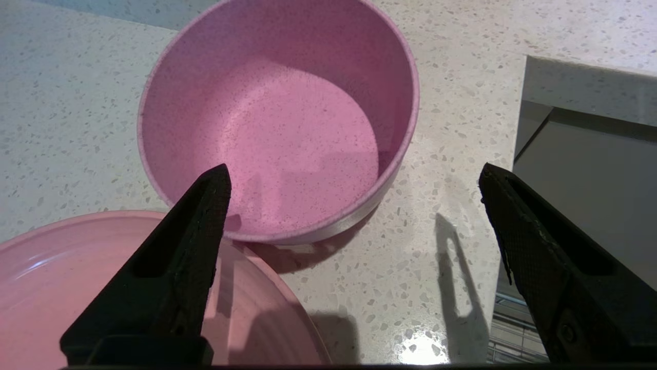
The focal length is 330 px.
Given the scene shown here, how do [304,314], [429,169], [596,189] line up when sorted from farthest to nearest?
[596,189] → [429,169] → [304,314]

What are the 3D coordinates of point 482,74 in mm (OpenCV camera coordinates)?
(97, -72, 210)

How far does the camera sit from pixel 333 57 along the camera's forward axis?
0.18 metres

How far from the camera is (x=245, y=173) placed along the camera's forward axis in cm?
18.4

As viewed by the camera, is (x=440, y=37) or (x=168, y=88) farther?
(x=440, y=37)

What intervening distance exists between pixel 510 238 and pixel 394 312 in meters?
0.07

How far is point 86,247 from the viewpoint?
0.519 ft

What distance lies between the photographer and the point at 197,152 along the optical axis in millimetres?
176

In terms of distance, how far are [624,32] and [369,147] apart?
19.1cm

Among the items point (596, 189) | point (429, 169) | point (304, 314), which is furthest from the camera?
point (596, 189)

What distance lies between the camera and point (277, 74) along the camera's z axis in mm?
196

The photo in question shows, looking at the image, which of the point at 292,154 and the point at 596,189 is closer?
the point at 292,154

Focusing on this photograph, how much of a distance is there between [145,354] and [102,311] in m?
0.02

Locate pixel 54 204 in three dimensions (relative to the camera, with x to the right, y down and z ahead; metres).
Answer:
(-0.157, 0.009, 0.188)

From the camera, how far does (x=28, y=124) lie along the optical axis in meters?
0.22

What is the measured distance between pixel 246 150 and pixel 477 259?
0.436 ft

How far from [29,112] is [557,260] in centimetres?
30.5

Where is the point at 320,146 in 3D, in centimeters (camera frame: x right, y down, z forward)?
(-0.5, -2.3, 18.5)

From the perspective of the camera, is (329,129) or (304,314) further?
(329,129)

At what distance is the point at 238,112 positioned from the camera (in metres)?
0.20

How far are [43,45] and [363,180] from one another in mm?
277

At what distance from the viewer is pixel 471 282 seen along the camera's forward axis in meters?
0.15

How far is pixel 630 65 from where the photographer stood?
0.20m
